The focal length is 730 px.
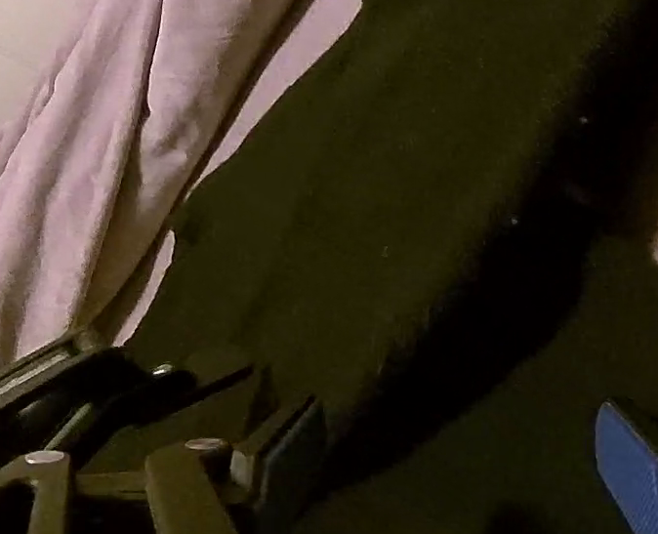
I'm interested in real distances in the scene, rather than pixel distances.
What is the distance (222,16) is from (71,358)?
1.165ft

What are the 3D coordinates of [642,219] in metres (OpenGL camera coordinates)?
(0.074, 0.011, -0.162)

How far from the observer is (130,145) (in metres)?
0.577

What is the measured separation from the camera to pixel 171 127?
1.833 ft

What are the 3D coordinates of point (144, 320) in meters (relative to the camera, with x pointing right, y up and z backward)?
(-0.135, -0.039, -0.522)

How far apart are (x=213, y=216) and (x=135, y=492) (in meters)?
0.380

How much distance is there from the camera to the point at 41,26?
2034 millimetres

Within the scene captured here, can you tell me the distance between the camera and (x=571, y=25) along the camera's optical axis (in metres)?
0.154

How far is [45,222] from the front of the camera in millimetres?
628

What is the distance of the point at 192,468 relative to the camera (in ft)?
0.300

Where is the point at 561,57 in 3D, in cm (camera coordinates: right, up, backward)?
(5.1, 4.7, -15.3)

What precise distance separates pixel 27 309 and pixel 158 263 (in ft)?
0.505

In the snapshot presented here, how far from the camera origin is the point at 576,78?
0.146m

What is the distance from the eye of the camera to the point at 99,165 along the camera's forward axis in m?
0.594

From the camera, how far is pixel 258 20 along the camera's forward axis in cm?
51.4
